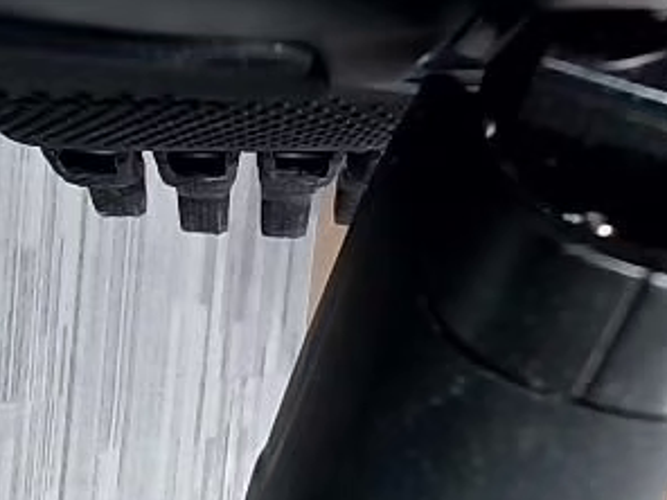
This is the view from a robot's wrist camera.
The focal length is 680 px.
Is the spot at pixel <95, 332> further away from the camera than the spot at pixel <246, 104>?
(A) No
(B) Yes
B
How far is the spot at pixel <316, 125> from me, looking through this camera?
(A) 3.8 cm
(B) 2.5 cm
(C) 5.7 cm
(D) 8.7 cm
D
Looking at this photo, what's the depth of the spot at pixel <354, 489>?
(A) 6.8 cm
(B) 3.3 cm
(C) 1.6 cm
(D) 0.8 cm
A
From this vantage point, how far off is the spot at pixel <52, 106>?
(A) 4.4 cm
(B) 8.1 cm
B
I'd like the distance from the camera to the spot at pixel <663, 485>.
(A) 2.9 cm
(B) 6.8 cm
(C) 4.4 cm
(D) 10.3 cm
B
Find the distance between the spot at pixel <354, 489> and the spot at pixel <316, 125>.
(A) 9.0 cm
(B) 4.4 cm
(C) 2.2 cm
B
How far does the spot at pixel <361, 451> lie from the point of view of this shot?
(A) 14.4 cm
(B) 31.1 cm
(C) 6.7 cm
C
